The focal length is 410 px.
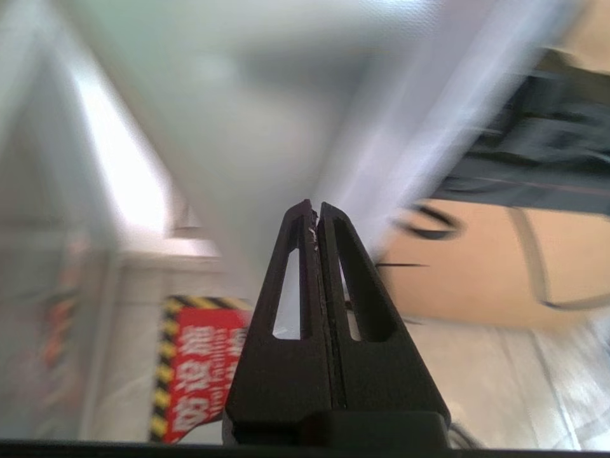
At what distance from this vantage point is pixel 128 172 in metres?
0.90

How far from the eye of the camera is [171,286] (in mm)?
1240

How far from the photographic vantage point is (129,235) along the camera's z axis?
1100mm

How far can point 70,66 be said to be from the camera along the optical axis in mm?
678

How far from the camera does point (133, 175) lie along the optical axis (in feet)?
3.01
